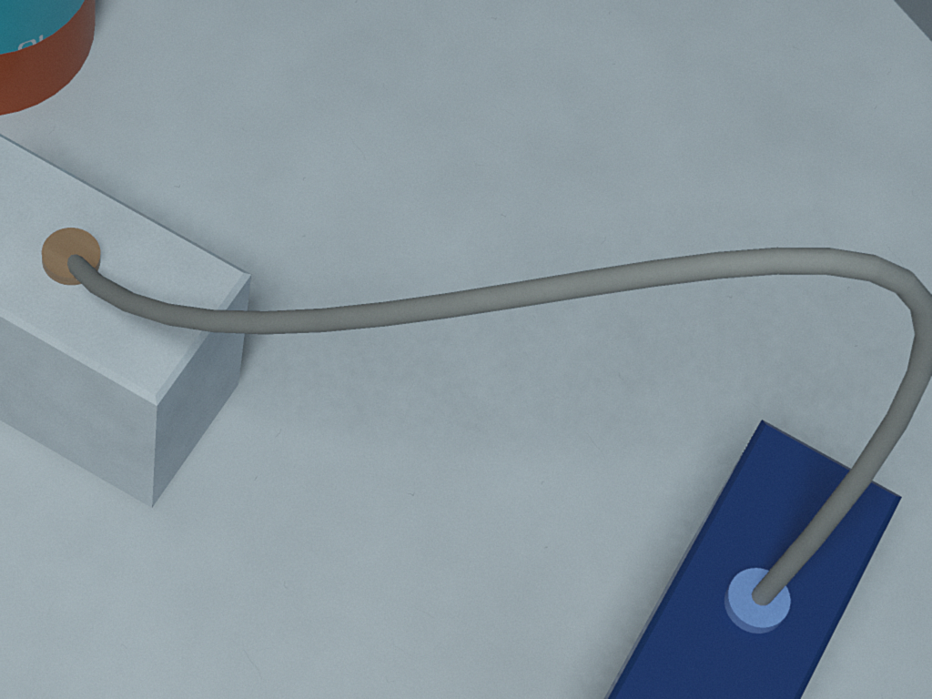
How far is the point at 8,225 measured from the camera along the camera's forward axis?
2.463ft

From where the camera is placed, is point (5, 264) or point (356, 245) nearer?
point (5, 264)

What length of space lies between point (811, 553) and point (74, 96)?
365 mm

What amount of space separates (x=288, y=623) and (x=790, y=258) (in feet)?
0.999

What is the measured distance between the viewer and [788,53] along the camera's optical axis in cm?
93.6

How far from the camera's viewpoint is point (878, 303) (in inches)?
34.85

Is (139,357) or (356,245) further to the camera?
(356,245)

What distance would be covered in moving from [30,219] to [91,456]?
0.090 m

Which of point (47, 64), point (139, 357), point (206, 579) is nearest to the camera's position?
point (139, 357)

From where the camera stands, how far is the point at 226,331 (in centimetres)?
65.5

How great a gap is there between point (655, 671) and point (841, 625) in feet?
0.522

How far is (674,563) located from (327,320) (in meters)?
0.247

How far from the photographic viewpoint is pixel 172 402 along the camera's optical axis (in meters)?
0.747

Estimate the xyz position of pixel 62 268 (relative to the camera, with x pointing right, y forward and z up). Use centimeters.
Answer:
(-13.1, 74.0, 2.6)

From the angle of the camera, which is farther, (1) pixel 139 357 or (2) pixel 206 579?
(2) pixel 206 579

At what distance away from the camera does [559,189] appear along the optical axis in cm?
88.9

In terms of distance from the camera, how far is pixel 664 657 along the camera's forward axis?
26.89 inches

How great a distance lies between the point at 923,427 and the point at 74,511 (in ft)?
1.040

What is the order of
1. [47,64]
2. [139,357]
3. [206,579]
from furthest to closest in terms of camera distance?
[47,64]
[206,579]
[139,357]

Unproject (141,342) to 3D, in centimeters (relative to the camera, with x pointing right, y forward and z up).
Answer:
(-10.5, 73.8, 0.2)

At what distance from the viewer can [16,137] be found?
86.5 centimetres

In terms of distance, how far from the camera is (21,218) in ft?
2.469

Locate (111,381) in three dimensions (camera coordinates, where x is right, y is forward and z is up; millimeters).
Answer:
(-114, 733, -10)
